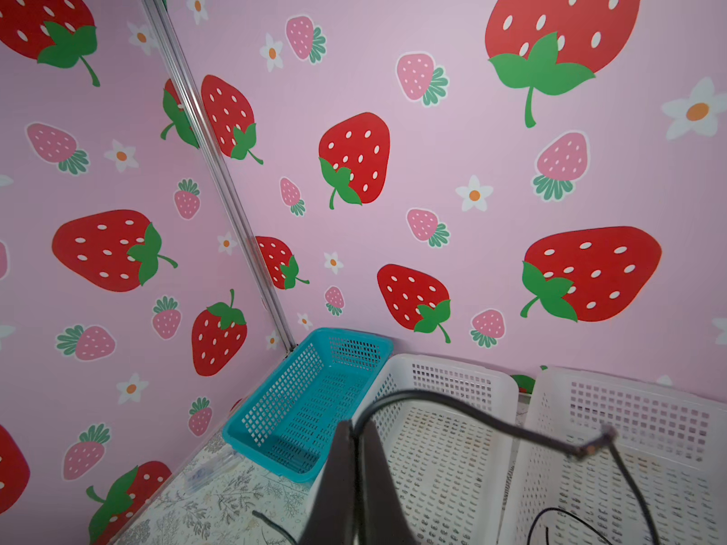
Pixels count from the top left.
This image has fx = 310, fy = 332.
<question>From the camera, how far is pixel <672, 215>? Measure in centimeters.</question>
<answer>Estimated at 42.9 cm.</answer>
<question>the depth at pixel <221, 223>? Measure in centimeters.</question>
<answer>84.7 cm or so.</answer>
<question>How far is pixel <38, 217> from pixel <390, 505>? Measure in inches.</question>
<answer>Somewhere around 30.8 in.</answer>
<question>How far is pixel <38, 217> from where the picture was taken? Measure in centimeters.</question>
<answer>It's roughly 54.4 cm from the lens.</answer>
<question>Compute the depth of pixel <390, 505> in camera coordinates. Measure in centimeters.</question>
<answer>That's 6.4 cm.</answer>
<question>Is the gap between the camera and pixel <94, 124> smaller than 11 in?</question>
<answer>no</answer>
